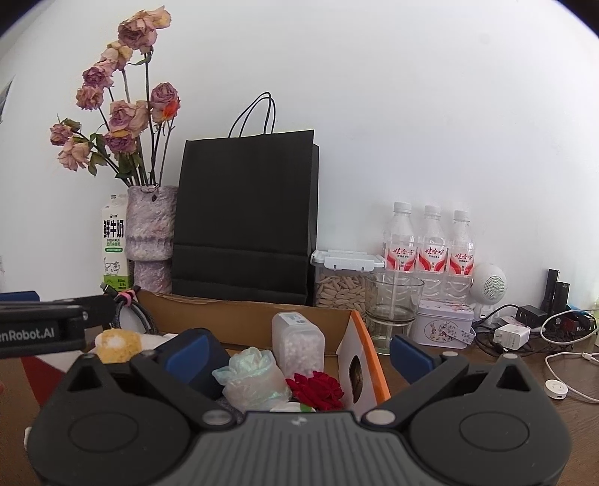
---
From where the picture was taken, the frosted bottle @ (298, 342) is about 27.4 centimetres away.
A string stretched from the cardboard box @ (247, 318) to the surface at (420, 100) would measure 53.5 centimetres.
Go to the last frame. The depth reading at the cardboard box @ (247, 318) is 36.0 centimetres.
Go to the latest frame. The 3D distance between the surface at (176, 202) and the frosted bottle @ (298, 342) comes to 35.7 centimetres.
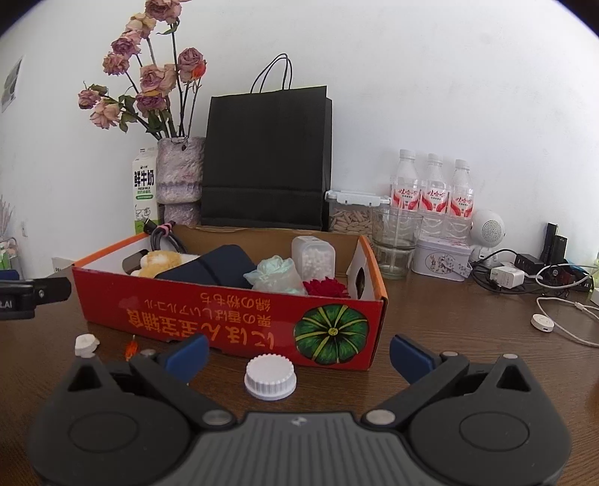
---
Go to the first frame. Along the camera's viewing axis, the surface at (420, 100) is 46.0 centimetres out.
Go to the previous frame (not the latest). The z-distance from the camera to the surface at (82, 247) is 65.6 centimetres.
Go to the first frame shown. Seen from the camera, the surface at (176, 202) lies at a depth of 46.7 centimetres.
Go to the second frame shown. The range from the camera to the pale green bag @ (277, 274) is 28.5 centimetres.
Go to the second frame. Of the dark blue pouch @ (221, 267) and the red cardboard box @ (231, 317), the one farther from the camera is the dark blue pouch.
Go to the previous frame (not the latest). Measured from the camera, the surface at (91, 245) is 64.6 centimetres away.
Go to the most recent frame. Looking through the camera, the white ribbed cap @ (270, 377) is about 19.6 centimetres away.
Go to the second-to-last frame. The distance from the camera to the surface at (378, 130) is 48.8 centimetres.
